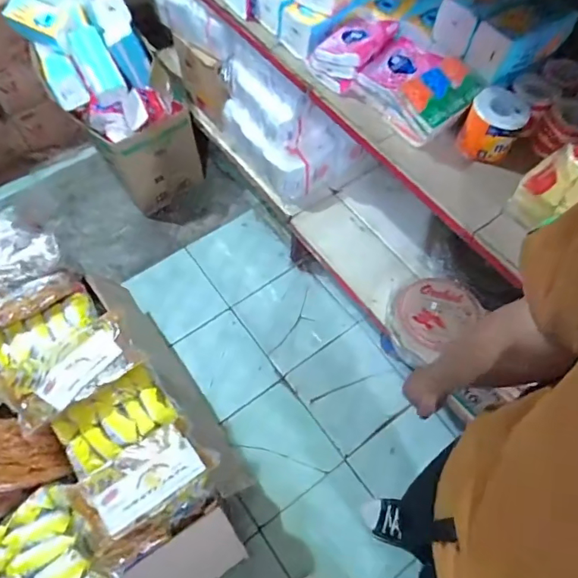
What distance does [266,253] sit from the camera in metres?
1.581

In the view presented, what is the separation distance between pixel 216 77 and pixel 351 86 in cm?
50.1

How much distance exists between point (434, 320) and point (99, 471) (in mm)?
817

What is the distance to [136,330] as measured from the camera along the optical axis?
1375 mm

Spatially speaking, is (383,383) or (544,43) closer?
(544,43)

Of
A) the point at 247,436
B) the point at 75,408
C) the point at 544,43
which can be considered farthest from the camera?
the point at 247,436

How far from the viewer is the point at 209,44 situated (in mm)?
1230

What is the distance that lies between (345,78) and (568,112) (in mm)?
432

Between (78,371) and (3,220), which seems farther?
(3,220)

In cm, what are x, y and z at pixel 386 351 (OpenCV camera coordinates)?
(28.4, 18.2, 135.8)

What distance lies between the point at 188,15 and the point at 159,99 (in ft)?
0.794

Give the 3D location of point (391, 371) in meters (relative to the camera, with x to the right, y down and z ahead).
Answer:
(0.307, 0.246, 1.399)

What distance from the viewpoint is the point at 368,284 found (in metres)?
1.251

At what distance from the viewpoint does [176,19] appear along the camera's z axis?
4.066 ft

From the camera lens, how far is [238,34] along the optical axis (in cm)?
109.1

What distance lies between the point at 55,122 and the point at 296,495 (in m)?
1.466

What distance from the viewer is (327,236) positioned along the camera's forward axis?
1320 mm

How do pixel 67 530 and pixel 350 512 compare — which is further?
pixel 350 512

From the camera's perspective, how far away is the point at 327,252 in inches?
51.56

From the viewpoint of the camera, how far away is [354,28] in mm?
942

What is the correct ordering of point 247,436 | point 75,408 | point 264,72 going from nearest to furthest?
point 75,408, point 264,72, point 247,436

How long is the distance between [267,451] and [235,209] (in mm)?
825

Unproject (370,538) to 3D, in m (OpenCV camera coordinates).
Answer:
(0.207, 0.632, 1.185)
